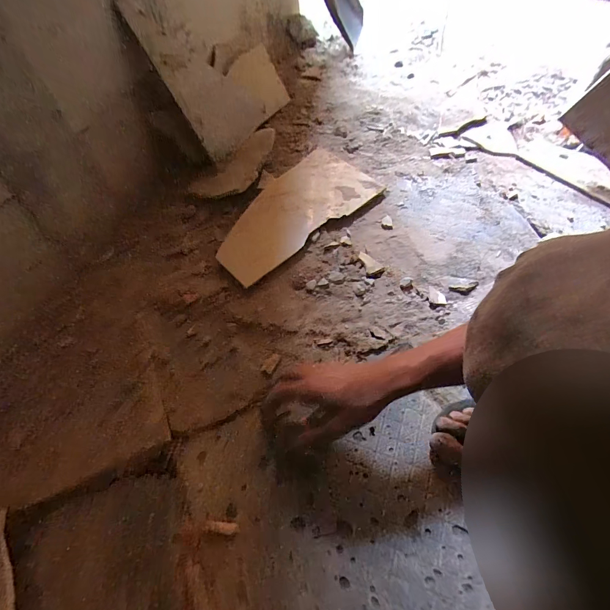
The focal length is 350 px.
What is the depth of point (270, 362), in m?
0.581
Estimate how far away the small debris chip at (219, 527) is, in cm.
46.9
